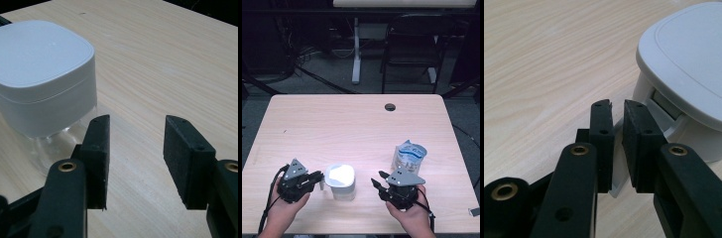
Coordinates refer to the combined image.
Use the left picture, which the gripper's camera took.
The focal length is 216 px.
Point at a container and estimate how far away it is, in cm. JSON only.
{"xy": [38, 78], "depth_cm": 12.9}
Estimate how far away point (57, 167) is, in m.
0.073
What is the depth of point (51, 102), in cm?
14.0
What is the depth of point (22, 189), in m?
0.200
